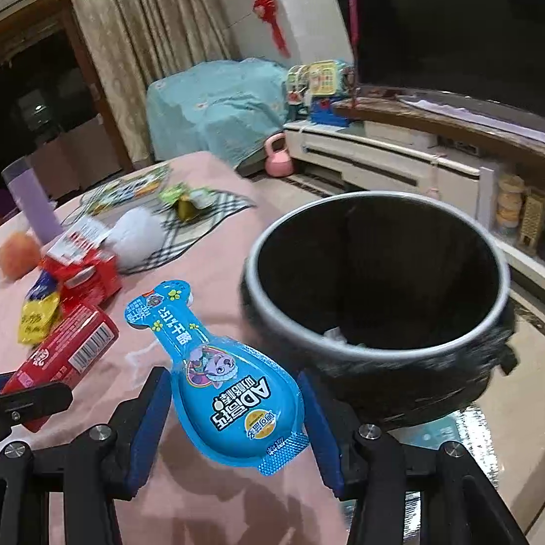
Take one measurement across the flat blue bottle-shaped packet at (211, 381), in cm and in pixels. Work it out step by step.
Physical size: about 3.9 cm
Edge pixels: (178, 419), (245, 345)
Size in the image = sqrt((245 - 178)^2 + (419 - 345)^2) = 100 px
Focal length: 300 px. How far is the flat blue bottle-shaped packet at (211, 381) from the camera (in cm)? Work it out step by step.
Depth = focal length * physical size / size in the image = 300 * 3.9 / 100 = 11.7 cm
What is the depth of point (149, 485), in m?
0.148
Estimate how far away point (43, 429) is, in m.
0.196
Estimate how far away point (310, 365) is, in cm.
15.7
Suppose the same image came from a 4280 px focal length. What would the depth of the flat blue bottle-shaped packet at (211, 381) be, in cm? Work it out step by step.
Depth = focal length * physical size / size in the image = 4280 * 3.9 / 100 = 166.9 cm
